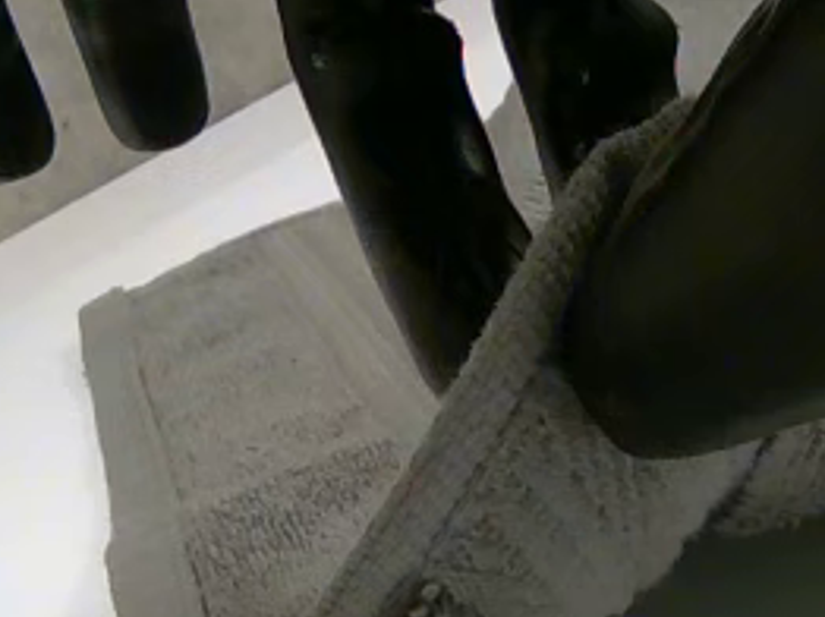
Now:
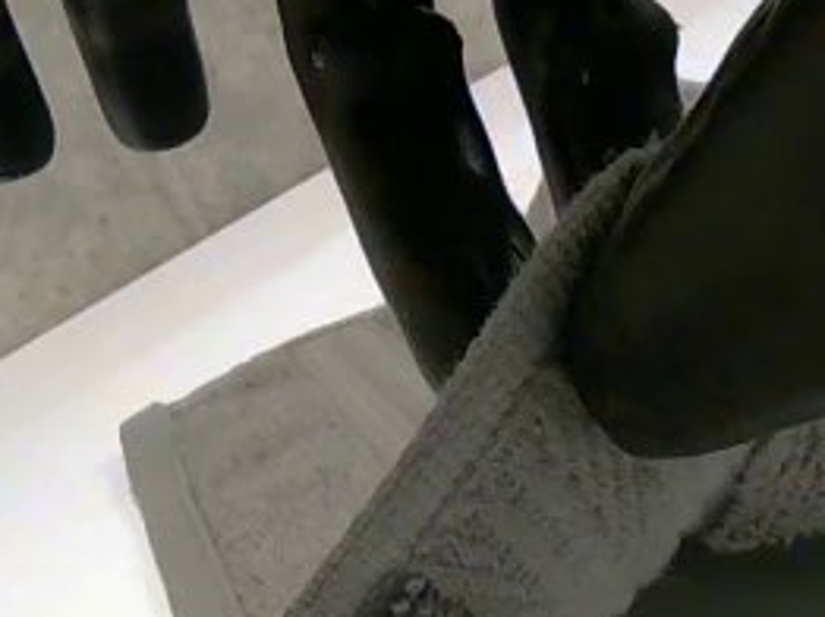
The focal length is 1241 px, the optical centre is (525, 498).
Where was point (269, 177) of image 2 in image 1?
[238, 84]
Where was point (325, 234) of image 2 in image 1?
[294, 141]
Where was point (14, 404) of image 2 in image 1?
out of view
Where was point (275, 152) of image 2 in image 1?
[245, 60]
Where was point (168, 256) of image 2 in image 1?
[133, 164]
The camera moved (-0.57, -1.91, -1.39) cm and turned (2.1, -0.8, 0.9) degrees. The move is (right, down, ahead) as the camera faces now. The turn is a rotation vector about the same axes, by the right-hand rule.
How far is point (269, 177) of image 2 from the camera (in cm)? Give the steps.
Same point in image 1: (238, 84)
Lens distortion: small
Corrected for the turn = (238, 84) rotated by (-2.1, 0.8, -0.9) degrees = (253, 139)
Parallax in y = 139 − 177 = -38 px
Pixels from centre = 139 − 498 = -359 px
Depth = (focal length × move down − pixels from centre × move ahead) ÷ parallax = (1241 × (-1.91) − (-359) × (-1.39)) ÷ (-38) = (-2370.31 − 499.01) ÷ (-38) = -2869.32 ÷ (-38) = 75.5 cm
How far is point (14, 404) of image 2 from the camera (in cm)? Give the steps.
Same point in image 1: out of view, so can't triangulate
Depth ≈ 60.7 cm
